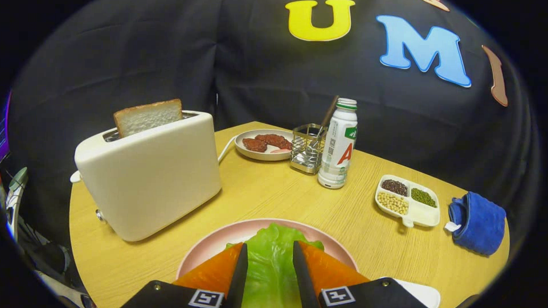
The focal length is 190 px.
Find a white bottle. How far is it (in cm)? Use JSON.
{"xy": [338, 143], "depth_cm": 33.4}
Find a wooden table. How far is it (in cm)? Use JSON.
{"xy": [270, 194], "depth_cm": 37.2}
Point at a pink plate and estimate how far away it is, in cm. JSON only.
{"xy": [211, 246], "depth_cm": 21.7}
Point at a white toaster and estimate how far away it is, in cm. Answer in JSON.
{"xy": [151, 177], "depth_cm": 21.8}
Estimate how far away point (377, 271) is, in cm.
19.3
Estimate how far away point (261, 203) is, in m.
0.35
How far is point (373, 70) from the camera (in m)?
0.52
